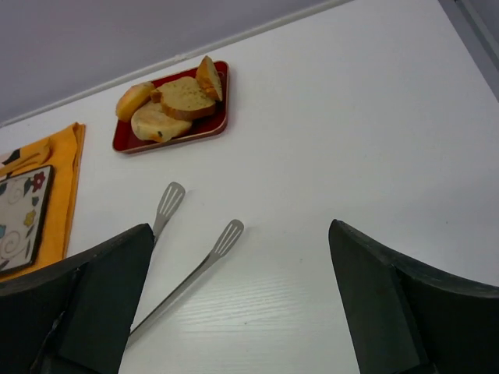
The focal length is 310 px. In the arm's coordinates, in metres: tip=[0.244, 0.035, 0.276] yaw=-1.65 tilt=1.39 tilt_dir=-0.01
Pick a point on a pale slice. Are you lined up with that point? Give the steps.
Pale slice: at (151, 125)
Spot straight below the gripper: (322, 305)
Error right in the image ≈ -0.240 m
Error up in the image ≈ 0.290 m
Image right, in the arm's axes = (cos(yaw), sin(yaw)) = (cos(-1.65), sin(-1.65)) = (-0.079, -0.997)
Image up, in the arm's axes = (-sin(yaw), cos(yaw)) = (0.997, -0.079)
Move = error right × image right + error up × image up = -0.240 × (-0.079, -0.997) + 0.290 × (0.997, -0.079) = (0.308, 0.216) m
Target = tip + move = (0.244, 0.035) + (0.308, 0.216) = (0.552, 0.251) m
Length of the move = √(0.308² + 0.216²) = 0.376 m
Lined up (within 0.02 m)? 0.376 ≥ 0.02, so no
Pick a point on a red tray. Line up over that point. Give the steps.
Red tray: at (208, 126)
Spot straight below the gripper: (322, 305)
Error right in the image ≈ -0.158 m
Error up in the image ≈ 0.299 m
Image right, in the arm's axes = (cos(yaw), sin(yaw)) = (cos(-1.65), sin(-1.65)) = (-0.079, -0.997)
Image up, in the arm's axes = (-sin(yaw), cos(yaw)) = (0.997, -0.079)
Move = error right × image right + error up × image up = -0.158 × (-0.079, -0.997) + 0.299 × (0.997, -0.079) = (0.311, 0.134) m
Target = tip + move = (0.244, 0.035) + (0.311, 0.134) = (0.555, 0.169) m
Length of the move = √(0.311² + 0.134²) = 0.339 m
Lined up before moving (within 0.02 m)? 0.339 ≥ 0.02, so no
